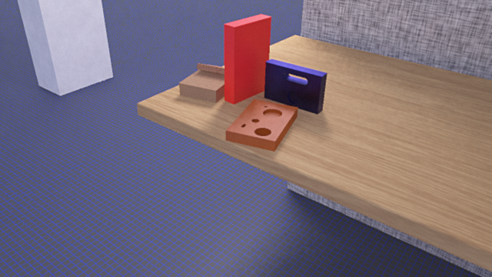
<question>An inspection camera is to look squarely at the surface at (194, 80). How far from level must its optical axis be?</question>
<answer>around 90 degrees</answer>
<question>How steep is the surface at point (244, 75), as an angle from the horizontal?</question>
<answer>around 90 degrees</answer>
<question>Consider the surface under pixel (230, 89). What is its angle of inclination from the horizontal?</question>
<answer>around 90 degrees</answer>
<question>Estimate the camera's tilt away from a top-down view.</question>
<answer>around 59 degrees</answer>
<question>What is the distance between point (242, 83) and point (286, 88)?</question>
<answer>around 4 inches</answer>
